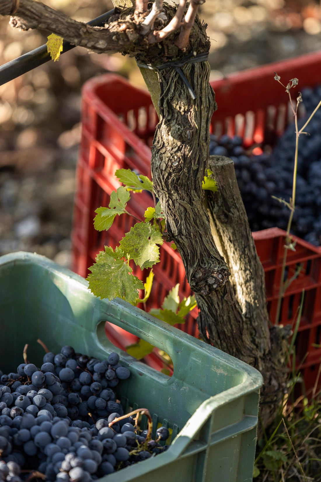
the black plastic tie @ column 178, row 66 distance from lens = 84.5 cm.
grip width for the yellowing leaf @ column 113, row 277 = 7.3 cm.
